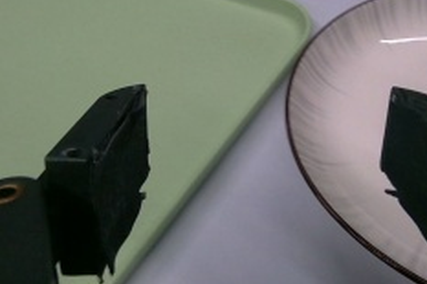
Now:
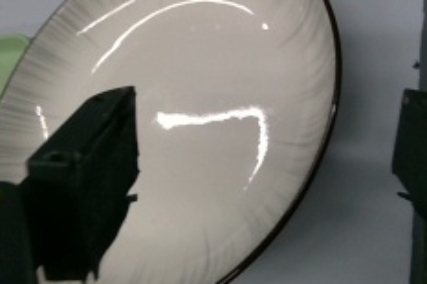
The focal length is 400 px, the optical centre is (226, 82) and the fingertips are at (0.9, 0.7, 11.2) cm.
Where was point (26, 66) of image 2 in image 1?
[330, 34]
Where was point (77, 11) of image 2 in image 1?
[387, 7]
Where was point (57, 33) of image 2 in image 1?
[362, 18]
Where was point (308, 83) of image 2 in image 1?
out of view
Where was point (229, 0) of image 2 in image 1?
out of view
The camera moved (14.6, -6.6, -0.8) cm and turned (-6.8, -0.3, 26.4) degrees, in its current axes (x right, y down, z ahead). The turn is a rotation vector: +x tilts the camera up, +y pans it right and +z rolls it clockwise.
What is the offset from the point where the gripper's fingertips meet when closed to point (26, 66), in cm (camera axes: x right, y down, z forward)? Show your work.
Same point in image 1: (330, 34)
Lens distortion: small
Without the rotation = (330, 34) rotated by (6.8, 0.3, -26.4) degrees = (291, -57)
Parallax in x = 291 - 26 = 265 px
Pixels from centre = 291 - 226 = 65 px
Depth = (focal length · move right - pixels from centre · move ahead) / parallax = (400 · 14.6 - 65 · (-0.8)) / 265 = (5840 - (-52)) / 265 = 5892 / 265 = 22.2 cm
Right of the camera = (x - centre x) · depth / focal length = (26 - 226) · 22.2 / 400 = -11.1 cm
Down from the camera = (y - centre y) · depth / focal length = (66 - 82) · 22.2 / 400 = -0.9 cm
From the fingertips = (right, down, depth) - fingertips = (-11.1, -0.9, 22.2) - (0.9, 0.7, 11.2) = (-12.0, -1.6, 11.0) cm
If I closed now, would that point be between the fingertips? no
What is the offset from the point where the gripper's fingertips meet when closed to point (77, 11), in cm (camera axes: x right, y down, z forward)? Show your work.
Same point in image 1: (387, 7)
Lens distortion: small
Without the rotation = (387, 7) rotated by (6.8, 0.3, -26.4) degrees = (333, -110)
Parallax in x = 333 - 77 = 256 px
Pixels from centre = 333 - 226 = 107 px
Depth = (focal length · move right - pixels from centre · move ahead) / parallax = (400 · 14.6 - 107 · (-0.8)) / 256 = (5840 - (-85.6)) / 256 = 5925.6 / 256 = 23.1 cm
Right of the camera = (x - centre x) · depth / focal length = (77 - 226) · 23.1 / 400 = -8.6 cm
Down from the camera = (y - centre y) · depth / focal length = (11 - 82) · 23.1 / 400 = -4.1 cm
From the fingertips = (right, down, depth) - fingertips = (-8.6, -4.1, 23.1) - (0.9, 0.7, 11.2) = (-9.5, -4.8, 11.9) cm
If I closed now, would that point be between the fingertips? no
